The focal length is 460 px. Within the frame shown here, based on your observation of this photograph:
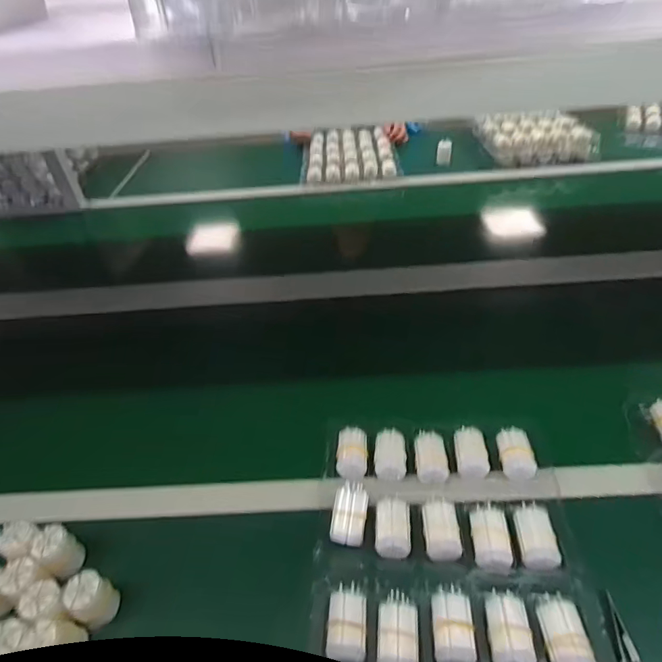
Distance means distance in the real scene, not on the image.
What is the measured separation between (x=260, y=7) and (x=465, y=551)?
530mm

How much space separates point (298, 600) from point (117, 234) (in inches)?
52.40

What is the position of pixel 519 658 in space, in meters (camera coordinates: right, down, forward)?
(0.174, 0.302, 0.424)

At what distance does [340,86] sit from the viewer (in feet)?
1.048

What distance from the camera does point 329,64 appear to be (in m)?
0.299

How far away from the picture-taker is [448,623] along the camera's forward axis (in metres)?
0.451

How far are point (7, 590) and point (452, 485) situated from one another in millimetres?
509

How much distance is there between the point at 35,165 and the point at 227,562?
1255 millimetres

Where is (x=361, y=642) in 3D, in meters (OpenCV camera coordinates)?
(0.030, 0.305, 0.450)

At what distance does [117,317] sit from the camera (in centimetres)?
115.9

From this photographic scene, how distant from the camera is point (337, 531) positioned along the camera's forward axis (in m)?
0.532

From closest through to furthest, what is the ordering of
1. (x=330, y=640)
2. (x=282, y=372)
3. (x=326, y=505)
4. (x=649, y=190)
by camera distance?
(x=330, y=640) → (x=326, y=505) → (x=282, y=372) → (x=649, y=190)

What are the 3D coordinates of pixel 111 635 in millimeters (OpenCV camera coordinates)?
(-263, 364, 550)

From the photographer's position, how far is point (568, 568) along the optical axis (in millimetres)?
493

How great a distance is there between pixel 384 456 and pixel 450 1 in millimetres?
495

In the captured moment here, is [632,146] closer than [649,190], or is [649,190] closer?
[632,146]

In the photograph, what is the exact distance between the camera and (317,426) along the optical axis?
94.3cm

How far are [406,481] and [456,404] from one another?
365 millimetres

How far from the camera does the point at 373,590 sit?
49.6cm

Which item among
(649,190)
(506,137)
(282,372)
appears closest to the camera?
(282,372)

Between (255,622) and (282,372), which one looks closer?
(255,622)

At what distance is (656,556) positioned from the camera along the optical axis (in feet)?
1.698
